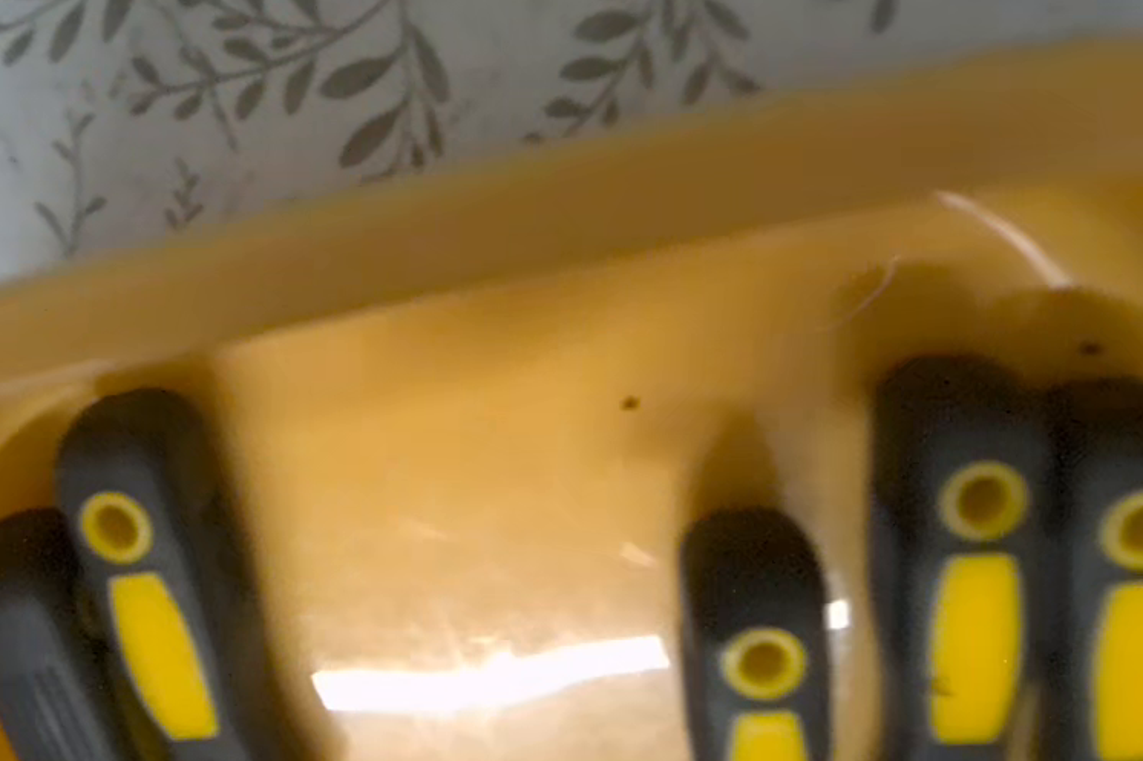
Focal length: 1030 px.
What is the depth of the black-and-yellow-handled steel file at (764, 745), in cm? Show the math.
True size ≈ 1.5 cm
Edges: (693, 749), (829, 743)
Size in pixels = √((829 - 693)² + (749 - 743)²) = 136 px
Depth = focal length · true size / size in pixels = 1030 · 1.5 / 136 = 11.4 cm
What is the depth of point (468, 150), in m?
0.119
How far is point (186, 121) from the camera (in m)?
0.122
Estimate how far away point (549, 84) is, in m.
0.117
